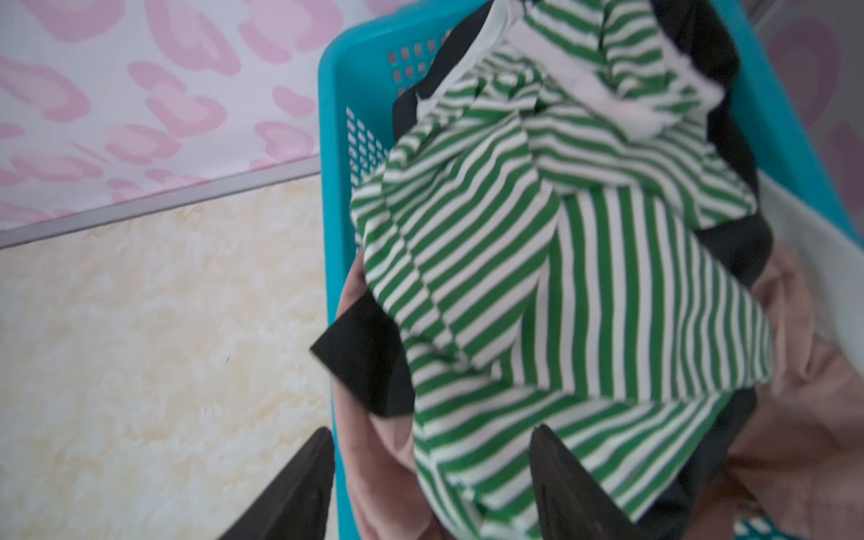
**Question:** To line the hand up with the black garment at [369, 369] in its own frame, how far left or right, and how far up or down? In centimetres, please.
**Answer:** 2.8 centimetres to the left, 2.2 centimetres down

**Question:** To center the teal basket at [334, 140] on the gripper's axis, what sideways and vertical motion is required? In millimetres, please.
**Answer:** 61 millimetres to the left, 68 millimetres up

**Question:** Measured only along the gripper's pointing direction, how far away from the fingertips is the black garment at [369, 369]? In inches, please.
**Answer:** roughly 2.0 inches

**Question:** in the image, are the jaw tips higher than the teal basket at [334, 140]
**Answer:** no

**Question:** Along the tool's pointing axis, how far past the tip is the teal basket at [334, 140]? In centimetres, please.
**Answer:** roughly 15.6 centimetres

